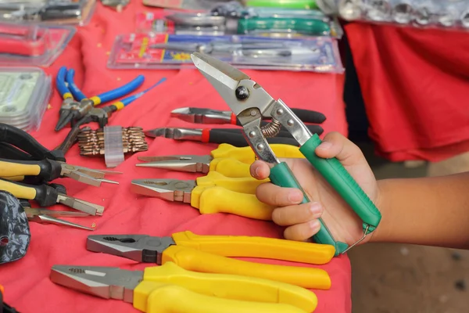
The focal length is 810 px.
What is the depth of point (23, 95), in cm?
84.1
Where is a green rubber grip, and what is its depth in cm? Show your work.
Location: (343, 184)
Edge pixels: (306, 142), (377, 224)
Size in the image = √((377 − 306)² + (224 − 142)²) = 108 px
Physical size ≈ 9.0 cm
Distance = focal length × physical size / size in the image = 810 × 9.0 / 108 = 67.5 cm
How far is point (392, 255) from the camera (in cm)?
125.9
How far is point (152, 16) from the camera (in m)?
1.079
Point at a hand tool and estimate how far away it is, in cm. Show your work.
Location: (216, 260)
Edge pixels: (87, 242), (326, 272)
Size in the image = √((326 − 87)² + (272 − 242)²) = 241 px
Physical size ≈ 18.7 cm
Distance = focal length × physical size / size in the image = 810 × 18.7 / 241 = 62.9 cm
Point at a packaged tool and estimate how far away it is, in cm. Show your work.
Location: (224, 52)
Edge pixels: (112, 49), (339, 56)
Size in the image = √((339 − 112)² + (56 − 49)²) = 227 px
Physical size ≈ 27.7 cm
Distance = focal length × physical size / size in the image = 810 × 27.7 / 227 = 98.8 cm
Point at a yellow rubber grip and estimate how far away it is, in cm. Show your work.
Location: (245, 268)
Edge pixels: (162, 254), (330, 281)
Size in the image = √((330 − 162)² + (281 − 254)²) = 170 px
Physical size ≈ 13.0 cm
Distance = focal length × physical size / size in the image = 810 × 13.0 / 170 = 61.9 cm
